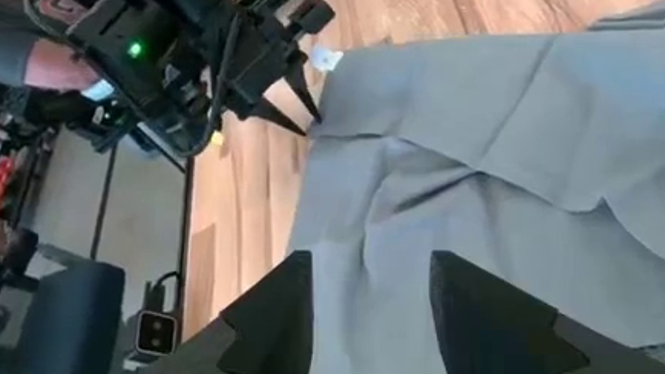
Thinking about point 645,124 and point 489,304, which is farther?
point 645,124

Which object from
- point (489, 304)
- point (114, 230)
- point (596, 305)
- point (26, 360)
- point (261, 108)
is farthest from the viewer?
point (114, 230)

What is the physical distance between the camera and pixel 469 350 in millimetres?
84

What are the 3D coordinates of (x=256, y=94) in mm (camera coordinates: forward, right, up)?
(432, -66, 81)

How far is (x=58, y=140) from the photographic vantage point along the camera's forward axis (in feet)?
12.404

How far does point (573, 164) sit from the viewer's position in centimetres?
33.7

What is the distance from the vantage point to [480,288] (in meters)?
0.084

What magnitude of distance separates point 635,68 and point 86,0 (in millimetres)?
637

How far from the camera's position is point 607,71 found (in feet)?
1.146

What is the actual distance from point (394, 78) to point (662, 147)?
23.4 centimetres

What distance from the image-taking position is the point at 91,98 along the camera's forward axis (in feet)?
2.852

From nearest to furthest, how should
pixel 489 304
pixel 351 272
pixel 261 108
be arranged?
pixel 489 304, pixel 351 272, pixel 261 108

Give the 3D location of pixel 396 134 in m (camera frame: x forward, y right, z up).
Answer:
(0.453, 0.057, 0.048)

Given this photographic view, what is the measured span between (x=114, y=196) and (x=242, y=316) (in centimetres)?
289.9

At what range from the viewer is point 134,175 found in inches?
105.37

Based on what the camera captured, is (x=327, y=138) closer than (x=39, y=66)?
Yes

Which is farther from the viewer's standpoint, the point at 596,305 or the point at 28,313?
the point at 28,313

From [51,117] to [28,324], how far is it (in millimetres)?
977

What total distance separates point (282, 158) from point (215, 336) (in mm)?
489

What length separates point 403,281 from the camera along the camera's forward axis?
38.3 cm

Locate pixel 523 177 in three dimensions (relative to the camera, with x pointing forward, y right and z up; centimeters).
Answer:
(35.6, 13.6, 0.7)

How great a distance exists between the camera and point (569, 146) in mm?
345
